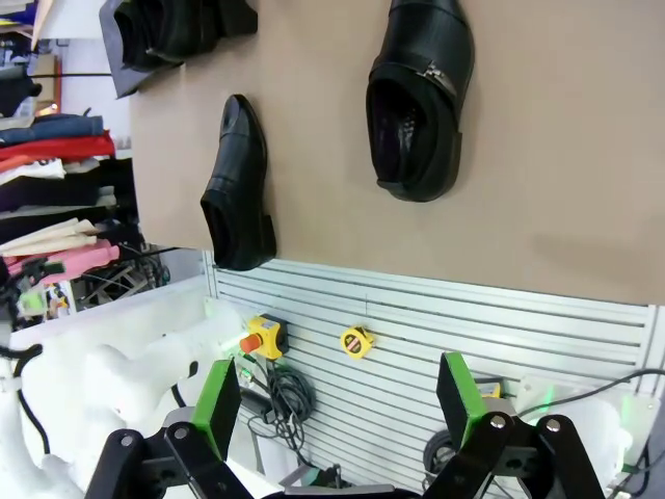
For the surface at 353,418 and the surface at 466,48, how much farther from the camera is the first (m)? Round it.
Answer:
That's about 0.45m.
What depth does the camera see the surface at 236,256 at (m)? Round it.
Answer:
Its depth is about 0.54m.
Depth to the surface at 352,188, please. [m] Round it.
Answer:
I'd estimate 0.49m.
So which is further, the surface at 209,162 or the surface at 335,244?
Answer:
The surface at 209,162 is deeper.
What's the camera depth reading for the surface at 461,40 (m)? Round it.
Answer:
Roughly 0.33m.
